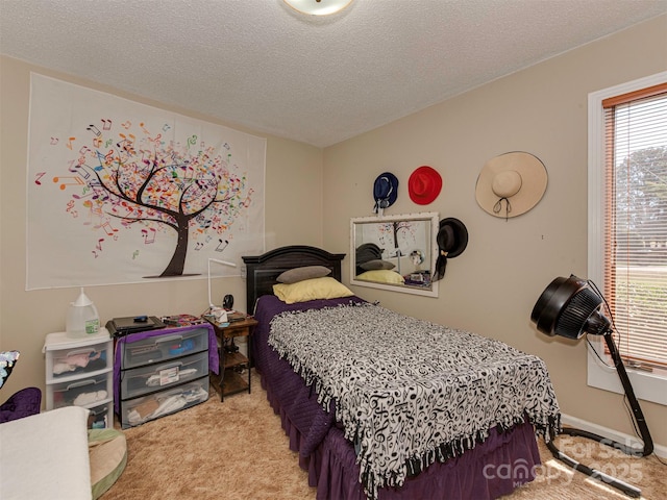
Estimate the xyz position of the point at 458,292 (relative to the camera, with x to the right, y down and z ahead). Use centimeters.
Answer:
(108, 36, 263)

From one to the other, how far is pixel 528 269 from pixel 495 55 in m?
1.52

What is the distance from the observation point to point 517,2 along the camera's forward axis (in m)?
1.62

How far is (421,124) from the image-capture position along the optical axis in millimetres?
2889

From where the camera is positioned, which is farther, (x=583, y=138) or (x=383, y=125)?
(x=383, y=125)

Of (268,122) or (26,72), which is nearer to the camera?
(26,72)

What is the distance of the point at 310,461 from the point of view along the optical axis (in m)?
1.65

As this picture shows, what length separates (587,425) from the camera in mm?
2035

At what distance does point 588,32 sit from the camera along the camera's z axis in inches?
73.7

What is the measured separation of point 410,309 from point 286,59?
238cm

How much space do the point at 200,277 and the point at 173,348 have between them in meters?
0.77

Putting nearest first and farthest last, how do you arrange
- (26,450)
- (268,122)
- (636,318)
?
(26,450) → (636,318) → (268,122)

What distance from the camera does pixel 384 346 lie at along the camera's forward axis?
1837mm

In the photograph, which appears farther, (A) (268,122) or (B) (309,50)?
(A) (268,122)

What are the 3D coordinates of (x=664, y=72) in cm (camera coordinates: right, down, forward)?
(187, -101, 172)

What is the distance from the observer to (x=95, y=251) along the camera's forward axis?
242cm

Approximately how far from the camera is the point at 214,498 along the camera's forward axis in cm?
155

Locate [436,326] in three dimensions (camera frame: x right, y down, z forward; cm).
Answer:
(76, 57, 226)

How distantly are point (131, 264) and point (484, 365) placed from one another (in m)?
2.73

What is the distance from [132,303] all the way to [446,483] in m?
2.62

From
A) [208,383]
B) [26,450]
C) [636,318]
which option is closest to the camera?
[26,450]

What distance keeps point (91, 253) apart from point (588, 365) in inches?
146

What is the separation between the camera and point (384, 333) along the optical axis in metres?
2.09
